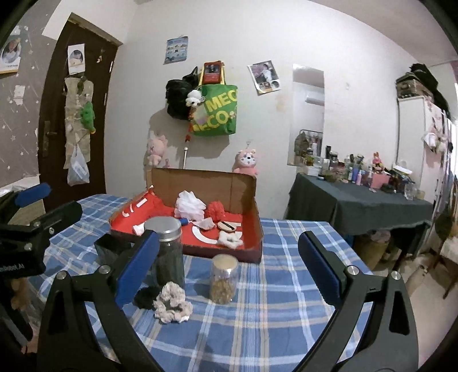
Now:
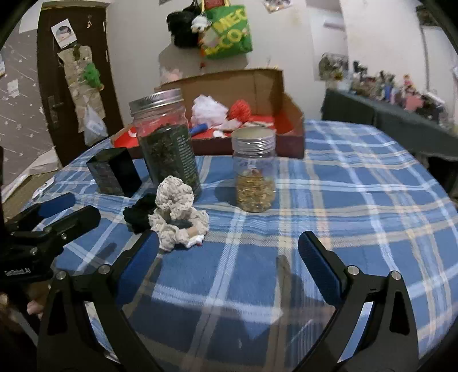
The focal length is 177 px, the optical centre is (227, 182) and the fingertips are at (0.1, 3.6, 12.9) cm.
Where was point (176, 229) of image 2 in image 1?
[174, 313]
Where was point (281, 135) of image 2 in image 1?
[244, 250]
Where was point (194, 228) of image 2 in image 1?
[184, 312]
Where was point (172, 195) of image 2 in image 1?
[172, 293]
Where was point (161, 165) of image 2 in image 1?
[161, 268]
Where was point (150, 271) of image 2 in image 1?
[155, 334]
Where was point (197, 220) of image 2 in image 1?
[185, 307]
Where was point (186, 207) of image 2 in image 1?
[181, 301]
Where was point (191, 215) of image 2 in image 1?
[182, 304]
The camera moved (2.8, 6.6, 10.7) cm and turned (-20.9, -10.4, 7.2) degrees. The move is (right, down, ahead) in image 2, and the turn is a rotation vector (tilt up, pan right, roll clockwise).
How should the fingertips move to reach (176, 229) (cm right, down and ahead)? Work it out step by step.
Match in image 1: (174, 313)
Lens distortion: too large to triangulate
Estimated depth ≈ 14.0 cm
Right of the camera ≈ -4.3 cm
Down from the camera ≈ 3.9 cm
Offset = (right, down, depth) − fingertips = (-4.3, 3.9, 14.0) − (0.1, 3.6, 12.9) = (-4.4, 0.3, 1.1) cm
Between the fingers? maybe
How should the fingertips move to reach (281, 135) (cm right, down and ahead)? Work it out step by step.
Match in image 1: (244, 250)
Lens distortion: too large to triangulate
Estimated depth ≈ 23.7 cm
Right of the camera ≈ 7.7 cm
Down from the camera ≈ -6.7 cm
Offset = (right, down, depth) − fingertips = (7.7, -6.7, 23.7) − (0.1, 3.6, 12.9) = (7.6, -10.3, 10.8) cm
Between the fingers? no
